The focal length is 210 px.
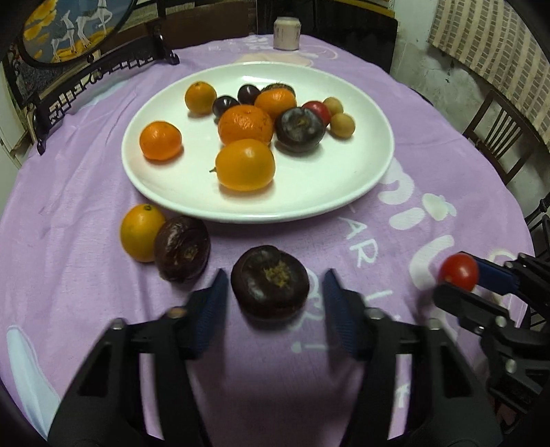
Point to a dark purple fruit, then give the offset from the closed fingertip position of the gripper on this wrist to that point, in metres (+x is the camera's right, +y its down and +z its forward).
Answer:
[270, 282], offset (-0.002, -0.003, -0.030)

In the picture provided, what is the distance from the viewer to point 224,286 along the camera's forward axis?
11.2cm

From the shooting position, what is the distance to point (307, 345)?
0.353 feet

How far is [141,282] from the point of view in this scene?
0.118m

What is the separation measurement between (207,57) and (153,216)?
444 millimetres

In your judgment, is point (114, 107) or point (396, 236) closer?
point (396, 236)

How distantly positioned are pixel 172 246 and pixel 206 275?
1.36 inches

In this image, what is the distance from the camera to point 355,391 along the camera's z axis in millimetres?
89

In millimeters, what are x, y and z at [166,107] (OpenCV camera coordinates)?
(-125, -127, 195)

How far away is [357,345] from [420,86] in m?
1.694

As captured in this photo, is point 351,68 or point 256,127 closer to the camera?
point 256,127

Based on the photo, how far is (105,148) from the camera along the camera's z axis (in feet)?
0.613

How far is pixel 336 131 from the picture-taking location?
18.4 cm

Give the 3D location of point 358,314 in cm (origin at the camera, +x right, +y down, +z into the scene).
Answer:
(3.5, 4.0, 7.8)

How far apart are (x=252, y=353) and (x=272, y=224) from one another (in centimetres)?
8.6

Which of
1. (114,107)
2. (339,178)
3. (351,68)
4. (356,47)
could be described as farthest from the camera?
(356,47)

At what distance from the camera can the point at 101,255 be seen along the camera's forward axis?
12.2cm

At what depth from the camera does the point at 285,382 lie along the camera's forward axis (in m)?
0.095
